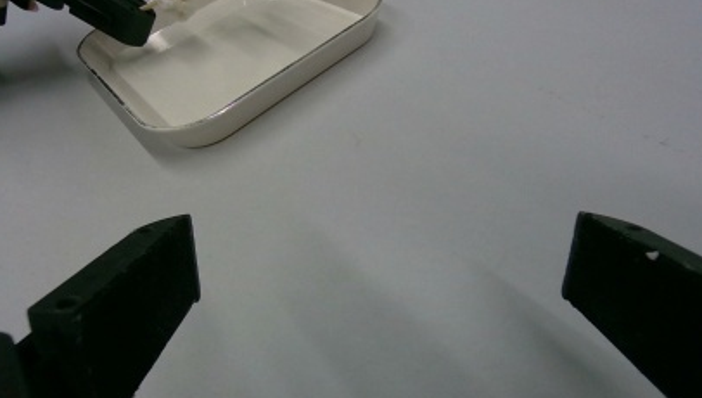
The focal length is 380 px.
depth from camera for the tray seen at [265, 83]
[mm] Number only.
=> 171
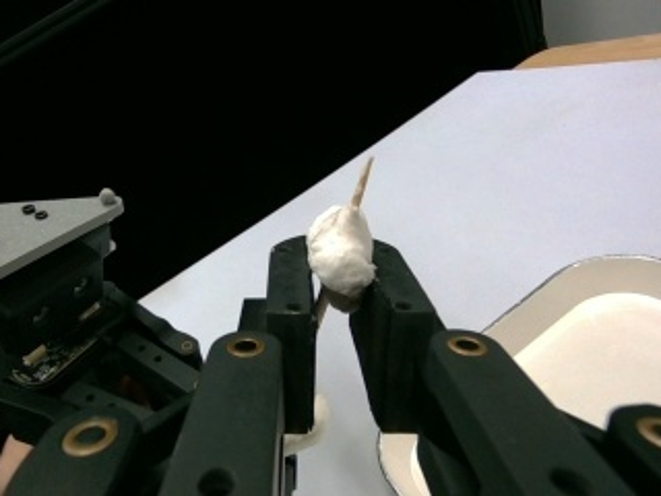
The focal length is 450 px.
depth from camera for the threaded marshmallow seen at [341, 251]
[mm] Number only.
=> 93
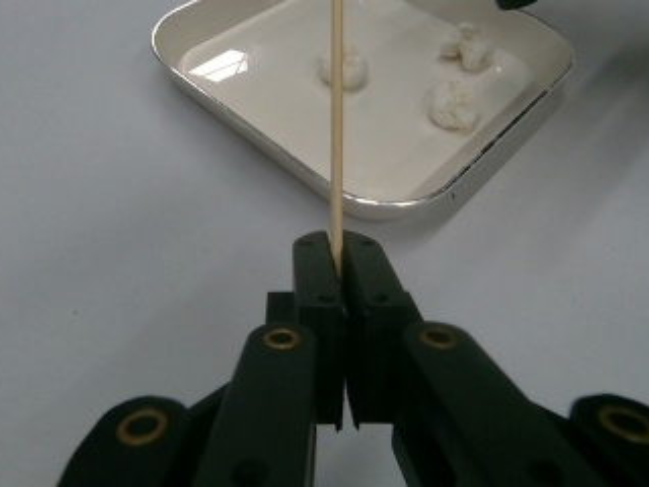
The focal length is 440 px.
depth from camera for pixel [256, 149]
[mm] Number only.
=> 181
